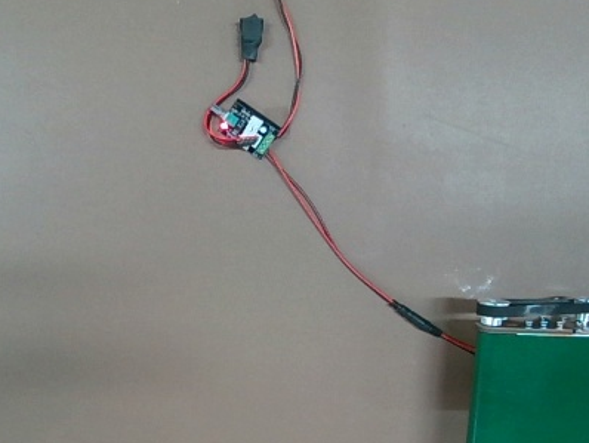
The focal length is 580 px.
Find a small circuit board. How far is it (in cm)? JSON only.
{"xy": [243, 122], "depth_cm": 53.0}
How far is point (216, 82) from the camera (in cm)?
53.4
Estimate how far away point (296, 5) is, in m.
0.523
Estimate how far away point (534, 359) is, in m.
0.512
